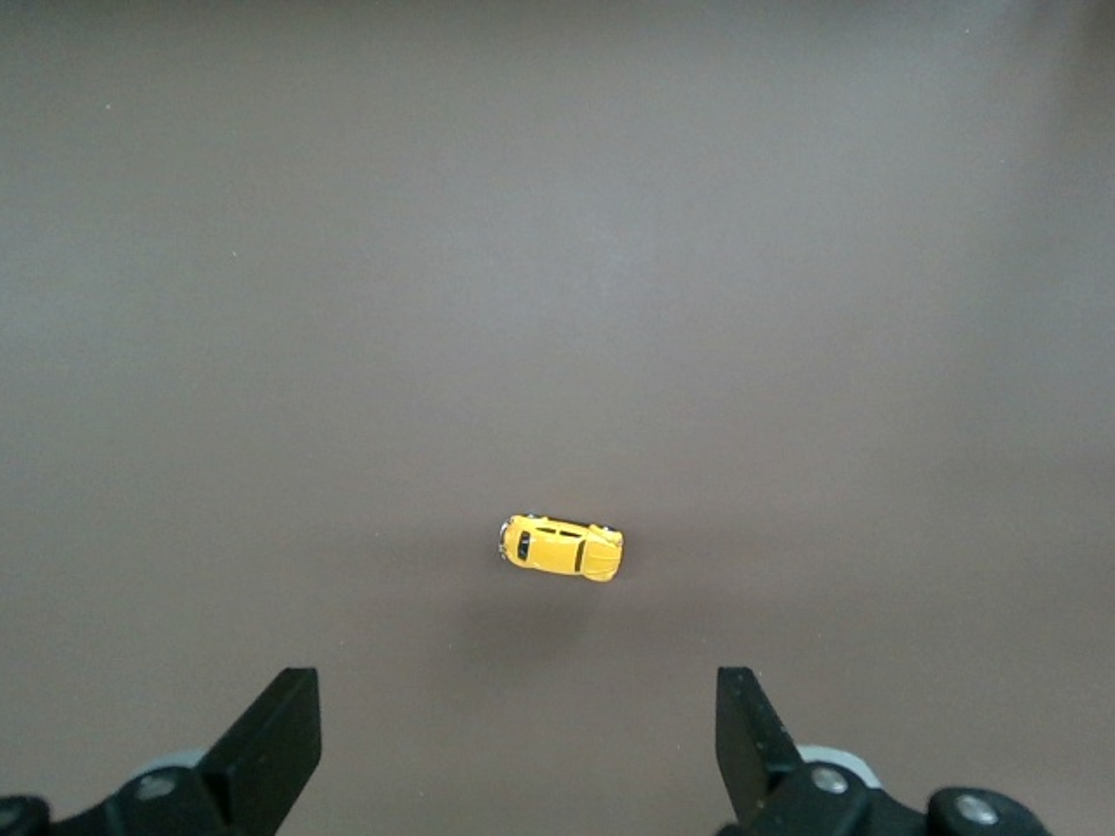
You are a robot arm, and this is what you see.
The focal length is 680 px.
<question>Estimate how far from the lens the tiny yellow beetle-shaped toy car located at [561, 547] is.
(1) 59.0 cm (2) 84.4 cm</question>
<answer>1</answer>
<question>7 cm: is the tiny yellow beetle-shaped toy car located at [561, 547] wider than that?
(1) Yes (2) No</question>
<answer>2</answer>
<question>How long is the tiny yellow beetle-shaped toy car located at [561, 547] in reality?
(1) 23.2 cm (2) 103.9 cm (3) 11.0 cm (4) 49.1 cm</question>
<answer>3</answer>
